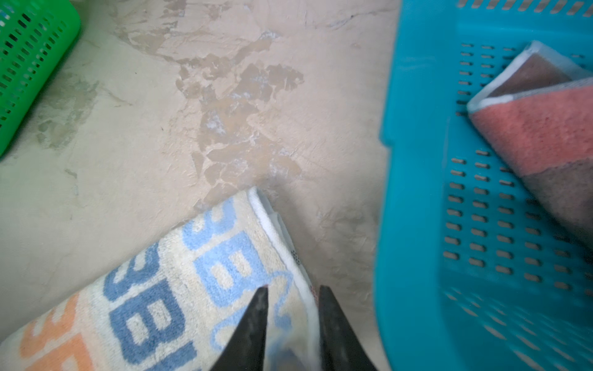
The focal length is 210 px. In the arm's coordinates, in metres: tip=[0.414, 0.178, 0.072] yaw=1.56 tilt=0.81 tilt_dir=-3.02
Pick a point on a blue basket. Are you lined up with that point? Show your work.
Blue basket: pixel (485, 277)
Spot straight below the gripper: (297, 292)
Offset right in the image ≈ 0.115 m
Offset up in the image ≈ 0.006 m
Image right, in the arm's axes = (cos(yaw), sin(yaw)) = (cos(1.56), sin(1.56)) = (0.011, 1.000)
Image up, in the arm's axes = (-sin(yaw), cos(yaw)) = (-1.000, 0.011)
Move = offset right · image right + offset up · image up = 0.115 · (0.011, 1.000) + 0.006 · (-1.000, 0.011) = (-0.005, 0.115) m
New position = tip + move = (0.414, 0.178) + (-0.005, 0.115) = (0.409, 0.293) m
Length of the move = √((-0.005)² + 0.115²) = 0.115 m
Lined up (within 0.02 m)? 0.115 ≥ 0.02, so no
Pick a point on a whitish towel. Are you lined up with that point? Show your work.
Whitish towel: pixel (155, 317)
Spot straight below the gripper: (297, 292)
Offset right in the image ≈ -0.088 m
Offset up in the image ≈ -0.014 m
Image right, in the arm's axes = (cos(yaw), sin(yaw)) = (cos(1.56), sin(1.56)) = (0.011, 1.000)
Image up, in the arm's axes = (-sin(yaw), cos(yaw)) = (-1.000, 0.011)
Move = offset right · image right + offset up · image up = -0.088 · (0.011, 1.000) + (-0.014) · (-1.000, 0.011) = (0.013, -0.088) m
New position = tip + move = (0.414, 0.178) + (0.013, -0.088) = (0.427, 0.090) m
Length of the move = √(0.013² + (-0.088)²) = 0.089 m
Lined up (within 0.02 m)? 0.089 ≥ 0.02, so no
